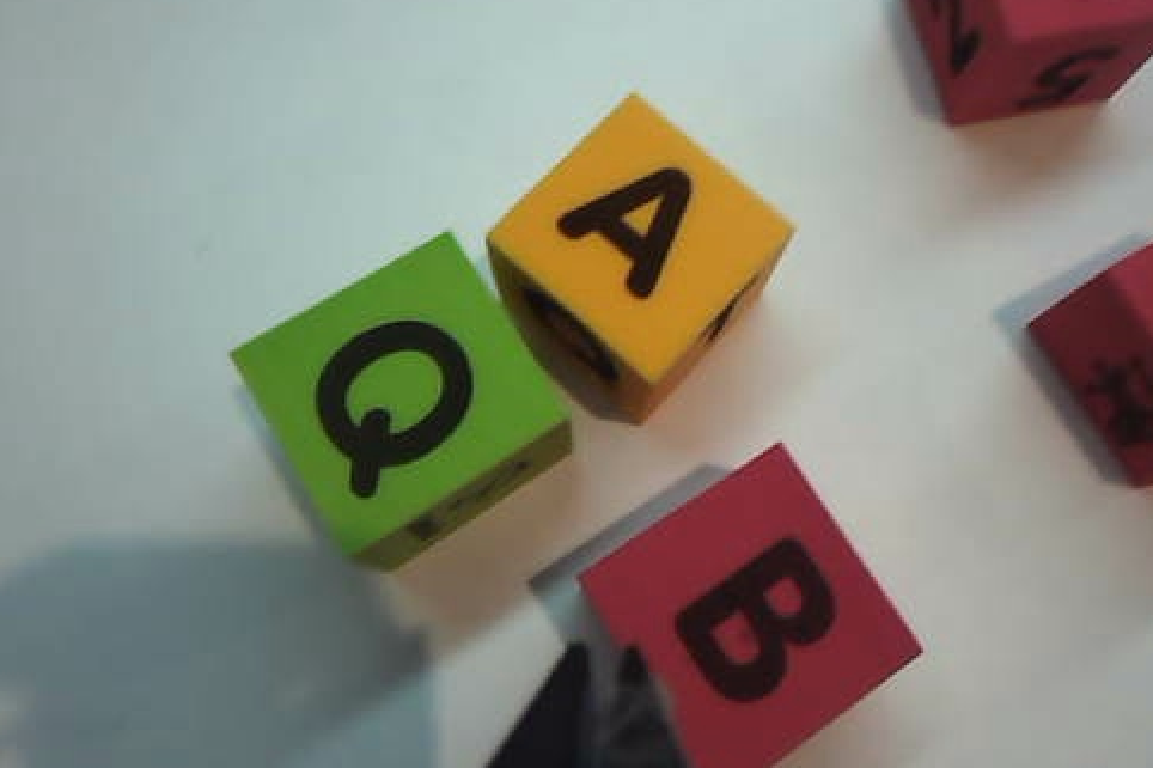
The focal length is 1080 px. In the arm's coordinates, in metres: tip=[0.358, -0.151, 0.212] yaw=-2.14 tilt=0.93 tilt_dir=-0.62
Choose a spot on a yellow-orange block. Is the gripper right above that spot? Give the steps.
Yellow-orange block: at (642, 254)
Going straight down, the gripper lands at: (607, 719)
Offset right in the picture ≈ 0.002 m
Offset up in the picture ≈ 0.093 m
Picture right, in the arm's axes = (cos(yaw), sin(yaw)) = (cos(-2.14), sin(-2.14)) = (-0.539, -0.842)
Picture up, in the arm's axes = (-sin(yaw), cos(yaw)) = (0.842, -0.539)
Move = offset right × picture right + offset up × picture up = 0.002 × (-0.539, -0.842) + 0.093 × (0.842, -0.539) = (0.077, -0.052) m
Target = tip + move = (0.358, -0.151) + (0.077, -0.052) = (0.435, -0.203) m
Length of the move = √(0.077² + (-0.052)²) = 0.093 m
Lined up (within 0.02 m)? 0.093 ≥ 0.02, so no
